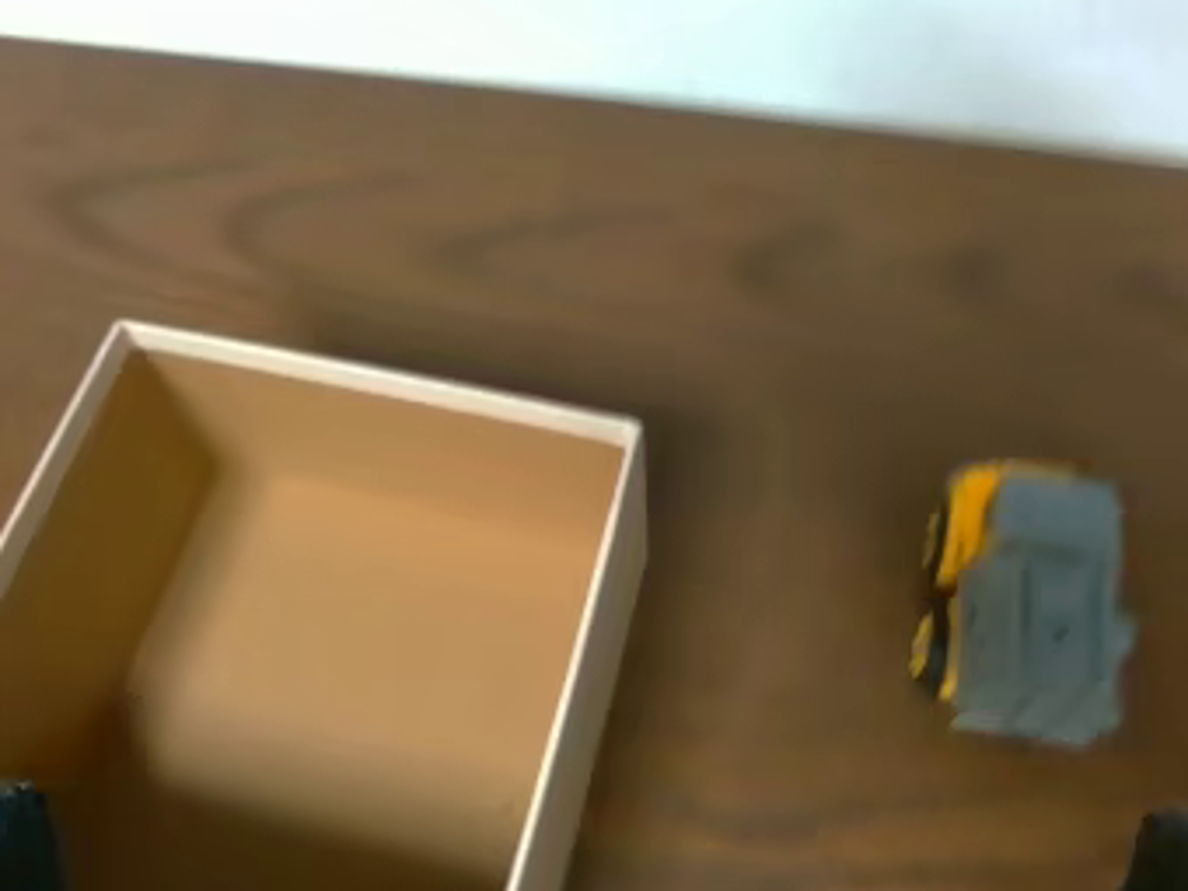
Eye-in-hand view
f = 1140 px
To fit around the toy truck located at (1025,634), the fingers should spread 70mm.
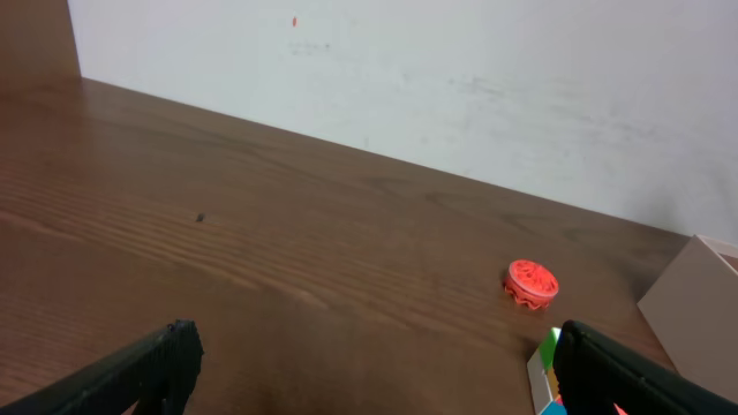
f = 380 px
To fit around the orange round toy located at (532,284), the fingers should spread 50mm.
